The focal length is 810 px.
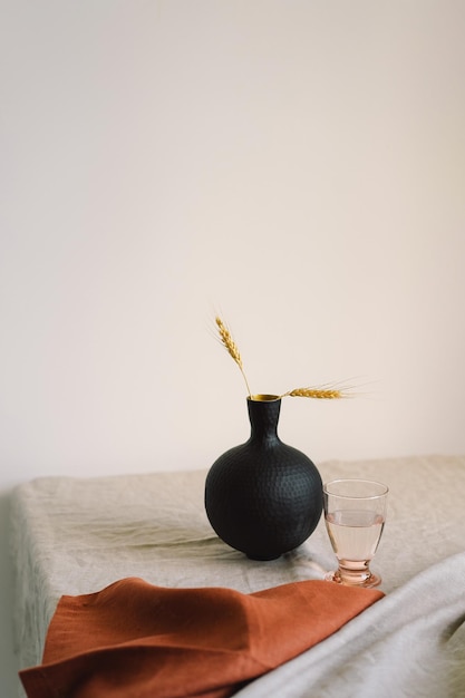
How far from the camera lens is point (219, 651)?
2.48ft

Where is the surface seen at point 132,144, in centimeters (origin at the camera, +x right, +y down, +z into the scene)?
(-19, -38, 152)

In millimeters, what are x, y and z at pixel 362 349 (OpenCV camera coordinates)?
(274, 1, 1706)

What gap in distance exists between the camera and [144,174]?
5.02 ft

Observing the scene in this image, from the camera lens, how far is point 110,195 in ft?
4.98

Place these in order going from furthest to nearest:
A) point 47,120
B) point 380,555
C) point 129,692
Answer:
point 47,120
point 380,555
point 129,692

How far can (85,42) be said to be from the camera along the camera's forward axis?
147 centimetres

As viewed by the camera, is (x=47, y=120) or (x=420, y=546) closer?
(x=420, y=546)

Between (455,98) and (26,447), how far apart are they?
1.12 meters

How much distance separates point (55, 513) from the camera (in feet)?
4.34

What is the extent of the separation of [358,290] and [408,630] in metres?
0.92

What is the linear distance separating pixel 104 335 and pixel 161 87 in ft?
1.56

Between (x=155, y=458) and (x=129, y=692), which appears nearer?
(x=129, y=692)

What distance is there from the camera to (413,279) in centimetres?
172

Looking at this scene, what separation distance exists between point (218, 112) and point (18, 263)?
0.47 m

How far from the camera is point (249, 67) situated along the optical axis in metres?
1.55

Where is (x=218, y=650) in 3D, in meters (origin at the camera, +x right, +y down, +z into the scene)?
(-0.01, 0.28, 0.76)

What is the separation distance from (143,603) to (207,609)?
0.29 feet

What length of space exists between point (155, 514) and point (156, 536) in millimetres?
109

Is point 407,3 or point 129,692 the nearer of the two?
point 129,692

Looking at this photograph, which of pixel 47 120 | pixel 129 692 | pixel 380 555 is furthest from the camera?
pixel 47 120

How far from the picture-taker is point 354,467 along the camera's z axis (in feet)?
5.30

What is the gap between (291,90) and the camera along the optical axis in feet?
5.20
